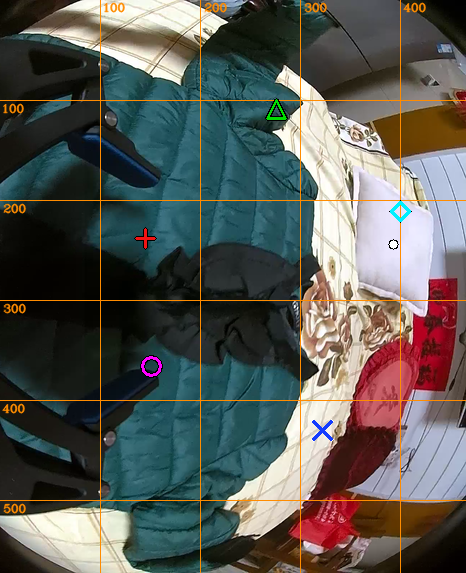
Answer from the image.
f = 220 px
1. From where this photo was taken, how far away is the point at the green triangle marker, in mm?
216 millimetres
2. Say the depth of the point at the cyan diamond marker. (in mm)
500 millimetres
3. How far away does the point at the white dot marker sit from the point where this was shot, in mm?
497 millimetres
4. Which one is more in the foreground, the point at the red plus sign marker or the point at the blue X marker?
the point at the red plus sign marker
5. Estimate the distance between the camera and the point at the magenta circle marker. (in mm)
147 millimetres
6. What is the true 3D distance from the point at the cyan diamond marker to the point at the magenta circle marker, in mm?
765 millimetres
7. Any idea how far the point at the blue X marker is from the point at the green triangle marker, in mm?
630 millimetres
